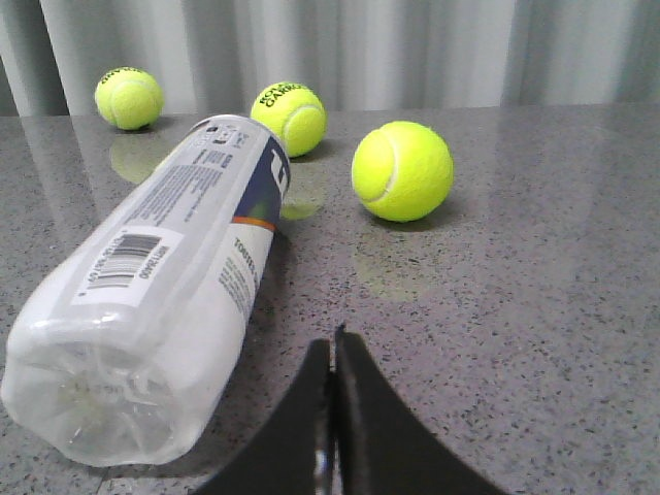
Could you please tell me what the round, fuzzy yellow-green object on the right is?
It is a tennis ball.
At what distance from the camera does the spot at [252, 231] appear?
22.3 cm.
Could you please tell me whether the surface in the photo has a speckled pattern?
Yes, it's speckled.
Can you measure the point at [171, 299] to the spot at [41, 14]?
61.7 cm.
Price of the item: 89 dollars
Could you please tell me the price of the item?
The item's price is 89 dollars.
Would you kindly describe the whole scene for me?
Three bright yellow-green tennis balls rest on a dark, speckled countertop, along with a mostly white container lying on its side. A pale curtain-like backdrop hangs behind the counter. A dark, pointed part of the gripper reaches in from the bottom edge.
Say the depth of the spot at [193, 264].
18.3 cm.
